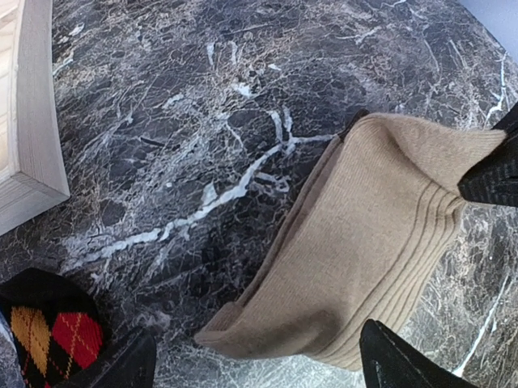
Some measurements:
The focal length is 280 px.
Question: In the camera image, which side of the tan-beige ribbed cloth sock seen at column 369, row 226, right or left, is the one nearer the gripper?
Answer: left

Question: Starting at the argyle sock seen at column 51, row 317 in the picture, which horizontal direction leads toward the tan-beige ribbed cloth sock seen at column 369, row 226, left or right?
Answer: right

